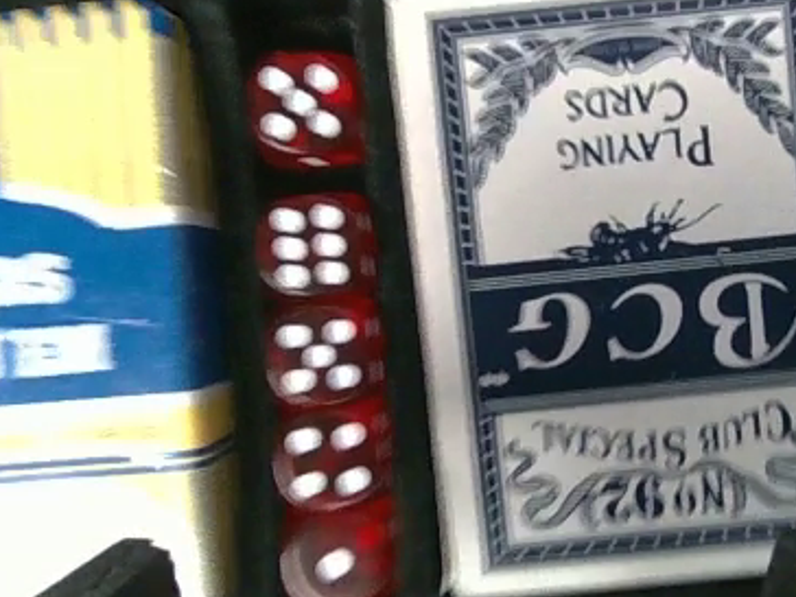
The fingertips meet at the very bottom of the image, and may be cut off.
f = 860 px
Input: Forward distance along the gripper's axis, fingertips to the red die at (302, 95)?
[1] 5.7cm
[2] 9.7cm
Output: 1
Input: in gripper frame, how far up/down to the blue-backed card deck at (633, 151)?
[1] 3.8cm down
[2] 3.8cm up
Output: 2
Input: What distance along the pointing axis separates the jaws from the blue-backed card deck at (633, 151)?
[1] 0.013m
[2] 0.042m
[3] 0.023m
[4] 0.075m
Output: 2
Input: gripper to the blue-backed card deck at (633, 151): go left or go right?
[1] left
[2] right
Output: 2
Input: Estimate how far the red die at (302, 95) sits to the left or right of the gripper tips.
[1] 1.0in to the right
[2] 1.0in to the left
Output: 2
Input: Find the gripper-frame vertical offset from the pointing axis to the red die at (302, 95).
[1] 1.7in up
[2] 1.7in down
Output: 1
